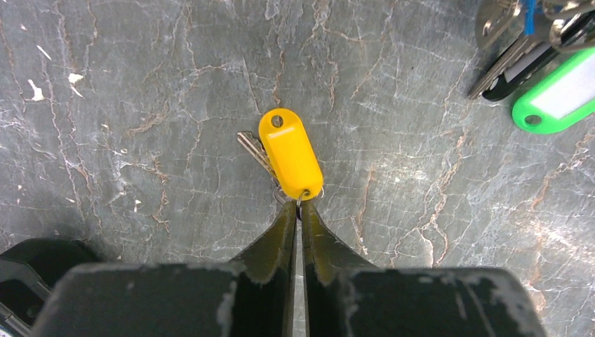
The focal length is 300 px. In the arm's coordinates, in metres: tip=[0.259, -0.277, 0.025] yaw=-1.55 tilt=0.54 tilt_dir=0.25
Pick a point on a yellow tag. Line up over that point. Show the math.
Yellow tag: at (281, 131)
Going straight down, the gripper lands at: (302, 194)
Gap right in the image ≈ -0.006 m
Gap up in the image ≈ 0.038 m
Image right, in the arm's axes = (cos(yaw), sin(yaw)) = (cos(-1.55), sin(-1.55)) = (0.021, -1.000)
Image up, in the arm's axes = (-sin(yaw), cos(yaw)) = (1.000, 0.021)
Move = gap right × image right + gap up × image up = -0.006 × (0.021, -1.000) + 0.038 × (1.000, 0.021) = (0.038, 0.007) m
Goal = tip + move = (0.259, -0.277) + (0.038, 0.007) = (0.297, -0.270) m
Distance to move = √(0.038² + 0.007²) = 0.039 m
Lined up already (within 0.02 m)? 0.039 ≥ 0.02, so no
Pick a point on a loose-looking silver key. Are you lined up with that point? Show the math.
Loose-looking silver key: at (248, 140)
Going straight down, the gripper lands at: (302, 194)
Gap right in the image ≈ -0.026 m
Gap up in the image ≈ 0.030 m
Image right, in the arm's axes = (cos(yaw), sin(yaw)) = (cos(-1.55), sin(-1.55)) = (0.021, -1.000)
Image up, in the arm's axes = (-sin(yaw), cos(yaw)) = (1.000, 0.021)
Move = gap right × image right + gap up × image up = -0.026 × (0.021, -1.000) + 0.030 × (1.000, 0.021) = (0.029, 0.027) m
Goal = tip + move = (0.259, -0.277) + (0.029, 0.027) = (0.288, -0.250) m
Distance to move = √(0.029² + 0.027²) = 0.040 m
Lined up (within 0.02 m)? 0.040 ≥ 0.02, so no
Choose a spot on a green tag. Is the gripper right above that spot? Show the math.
Green tag: at (556, 103)
Going straight down, the gripper lands at: (302, 194)
Gap right in the image ≈ 0.106 m
Gap up in the image ≈ 0.052 m
Image right, in the arm's axes = (cos(yaw), sin(yaw)) = (cos(-1.55), sin(-1.55)) = (0.021, -1.000)
Image up, in the arm's axes = (-sin(yaw), cos(yaw)) = (1.000, 0.021)
Move = gap right × image right + gap up × image up = 0.106 × (0.021, -1.000) + 0.052 × (1.000, 0.021) = (0.054, -0.105) m
Goal = tip + move = (0.259, -0.277) + (0.054, -0.105) = (0.313, -0.382) m
Distance to move = √(0.054² + (-0.105)²) = 0.118 m
Lined up (within 0.02 m)? 0.118 ≥ 0.02, so no
